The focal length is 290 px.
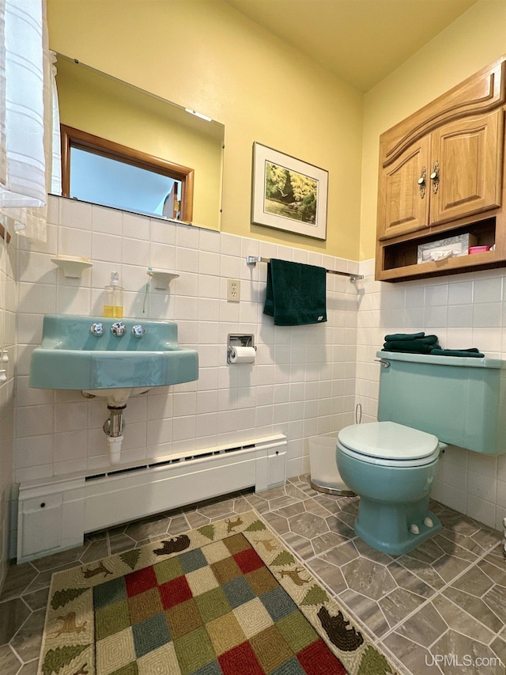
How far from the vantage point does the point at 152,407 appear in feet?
4.40

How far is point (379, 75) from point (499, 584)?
8.55 feet

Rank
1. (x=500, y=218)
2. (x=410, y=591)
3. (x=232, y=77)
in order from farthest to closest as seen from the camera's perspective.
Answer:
(x=232, y=77) > (x=500, y=218) > (x=410, y=591)

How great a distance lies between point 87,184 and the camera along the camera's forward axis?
120cm

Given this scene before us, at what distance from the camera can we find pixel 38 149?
2.41ft

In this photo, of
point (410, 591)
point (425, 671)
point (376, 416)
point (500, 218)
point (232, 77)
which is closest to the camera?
point (425, 671)

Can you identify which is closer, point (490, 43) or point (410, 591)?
point (410, 591)

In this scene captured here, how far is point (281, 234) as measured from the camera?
169 cm

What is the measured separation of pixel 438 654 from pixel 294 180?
1993 mm

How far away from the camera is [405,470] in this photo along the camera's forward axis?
1.04 m

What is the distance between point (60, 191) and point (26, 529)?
1.28 meters

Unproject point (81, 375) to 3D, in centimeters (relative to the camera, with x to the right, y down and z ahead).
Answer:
(-48, 11, 82)

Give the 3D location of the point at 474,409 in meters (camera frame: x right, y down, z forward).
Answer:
(0.93, 0.30, 1.23)

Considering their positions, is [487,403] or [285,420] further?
[285,420]

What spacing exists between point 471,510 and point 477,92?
1877 millimetres

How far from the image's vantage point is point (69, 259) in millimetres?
1080

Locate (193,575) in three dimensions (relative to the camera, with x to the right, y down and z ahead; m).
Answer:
(-0.21, 0.84, 1.03)

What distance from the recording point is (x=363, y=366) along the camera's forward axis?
1946 millimetres

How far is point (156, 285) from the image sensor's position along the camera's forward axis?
52.1 inches

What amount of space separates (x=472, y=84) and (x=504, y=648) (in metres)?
2.00

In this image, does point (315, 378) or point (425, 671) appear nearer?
point (425, 671)

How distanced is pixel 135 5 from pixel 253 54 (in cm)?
59

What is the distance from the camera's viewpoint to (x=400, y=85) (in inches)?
68.4
